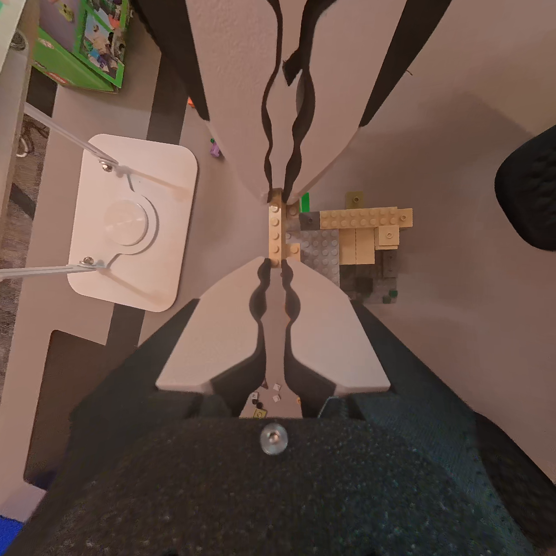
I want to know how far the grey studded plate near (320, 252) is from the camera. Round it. ~20 centimeters.
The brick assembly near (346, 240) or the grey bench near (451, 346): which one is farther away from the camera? The grey bench.
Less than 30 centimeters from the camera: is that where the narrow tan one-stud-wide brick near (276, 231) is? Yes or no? Yes.
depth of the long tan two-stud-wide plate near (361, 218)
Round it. ~20 centimeters.
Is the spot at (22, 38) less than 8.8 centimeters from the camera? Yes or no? No.
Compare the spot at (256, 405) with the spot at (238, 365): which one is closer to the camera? The spot at (238, 365).
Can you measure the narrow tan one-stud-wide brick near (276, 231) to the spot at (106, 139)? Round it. ~34 centimeters.
